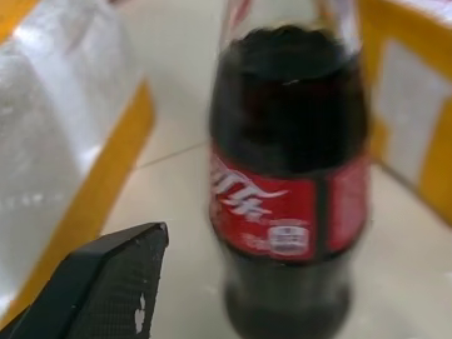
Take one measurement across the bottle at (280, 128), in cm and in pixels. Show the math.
True size ≈ 4.7 cm
Opposite edges: (209, 128), (367, 128)
Size in the image = 367 − 209 = 158 px
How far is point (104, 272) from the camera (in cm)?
7.3
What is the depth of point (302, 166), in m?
0.139
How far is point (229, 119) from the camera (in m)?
0.140
